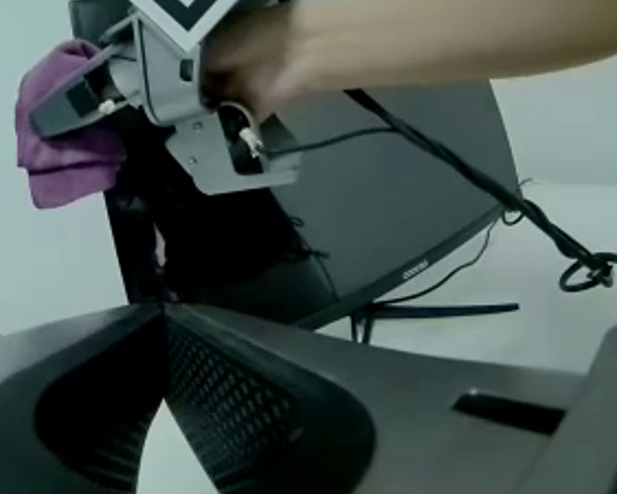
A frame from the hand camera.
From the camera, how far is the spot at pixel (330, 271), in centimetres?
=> 36.1
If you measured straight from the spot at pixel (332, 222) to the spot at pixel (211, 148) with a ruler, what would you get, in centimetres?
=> 20.9
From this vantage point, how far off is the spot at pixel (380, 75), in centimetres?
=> 16.4
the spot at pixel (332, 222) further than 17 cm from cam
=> Yes.
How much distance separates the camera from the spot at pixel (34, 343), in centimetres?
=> 6.8
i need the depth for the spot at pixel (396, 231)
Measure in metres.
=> 0.411
